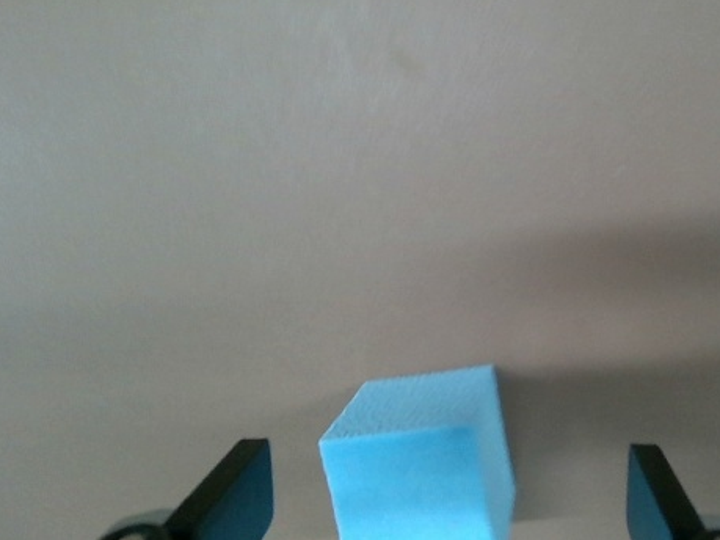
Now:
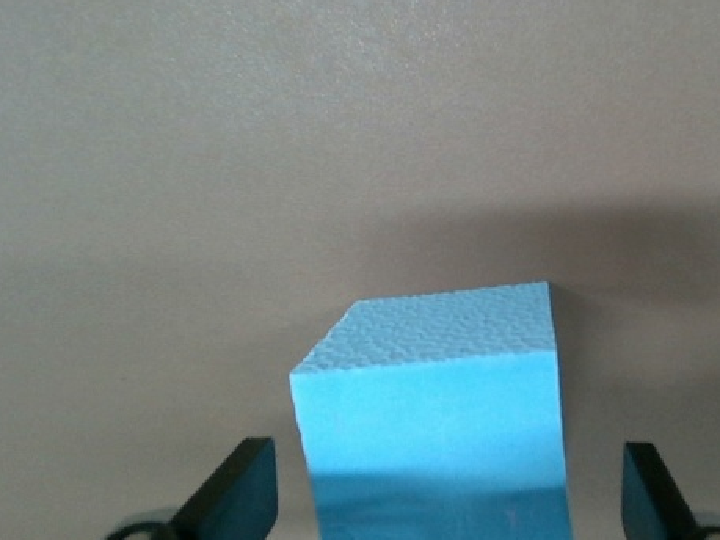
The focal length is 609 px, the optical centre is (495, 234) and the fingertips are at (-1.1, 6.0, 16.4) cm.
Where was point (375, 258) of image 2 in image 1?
[381, 329]
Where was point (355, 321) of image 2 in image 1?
[359, 398]
